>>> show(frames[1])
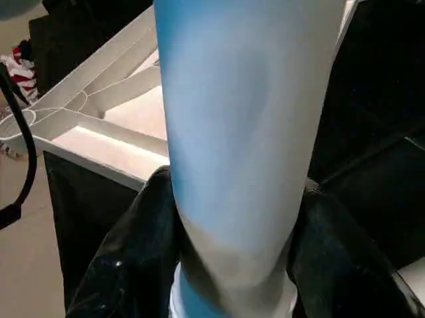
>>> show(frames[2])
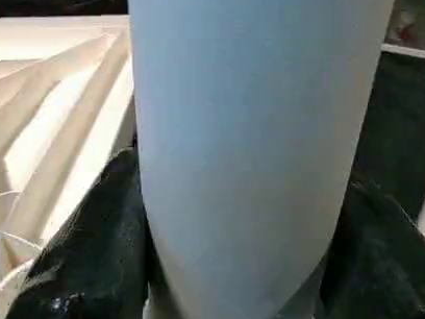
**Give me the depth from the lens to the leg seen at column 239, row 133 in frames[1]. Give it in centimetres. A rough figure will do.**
5 cm.

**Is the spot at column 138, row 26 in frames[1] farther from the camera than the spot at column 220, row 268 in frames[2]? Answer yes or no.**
Yes.

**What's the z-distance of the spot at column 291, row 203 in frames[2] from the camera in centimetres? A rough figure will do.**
6 cm.

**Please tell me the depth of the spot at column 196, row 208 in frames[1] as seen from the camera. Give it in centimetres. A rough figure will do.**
7 cm.

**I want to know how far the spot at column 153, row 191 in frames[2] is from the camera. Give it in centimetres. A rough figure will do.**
7 cm.

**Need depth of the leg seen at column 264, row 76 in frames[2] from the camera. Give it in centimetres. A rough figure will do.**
5 cm.

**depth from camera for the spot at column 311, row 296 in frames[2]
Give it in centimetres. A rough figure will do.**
8 cm.

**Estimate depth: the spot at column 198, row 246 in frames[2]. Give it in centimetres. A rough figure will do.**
7 cm.

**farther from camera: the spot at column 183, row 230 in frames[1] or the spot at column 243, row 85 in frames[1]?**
The spot at column 183, row 230 in frames[1].

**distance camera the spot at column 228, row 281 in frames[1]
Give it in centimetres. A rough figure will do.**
8 cm.

